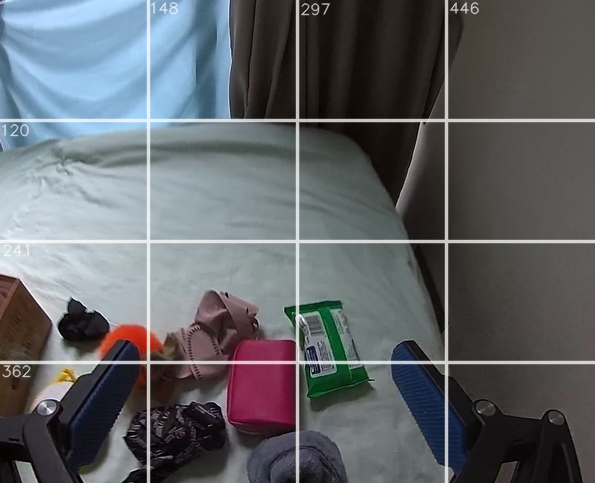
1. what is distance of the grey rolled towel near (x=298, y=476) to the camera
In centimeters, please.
17.4
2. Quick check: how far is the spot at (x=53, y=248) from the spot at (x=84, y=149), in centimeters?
34.3
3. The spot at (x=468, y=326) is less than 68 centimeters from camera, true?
yes
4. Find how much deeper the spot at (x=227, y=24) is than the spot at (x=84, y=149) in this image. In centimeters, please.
12.9
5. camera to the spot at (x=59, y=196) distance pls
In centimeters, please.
50.2
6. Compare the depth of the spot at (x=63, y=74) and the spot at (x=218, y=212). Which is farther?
spot at (x=63, y=74)
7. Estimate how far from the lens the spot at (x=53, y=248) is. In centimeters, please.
39.7
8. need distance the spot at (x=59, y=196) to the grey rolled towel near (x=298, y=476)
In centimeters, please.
68.2
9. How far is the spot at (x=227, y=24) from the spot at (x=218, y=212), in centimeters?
67.2
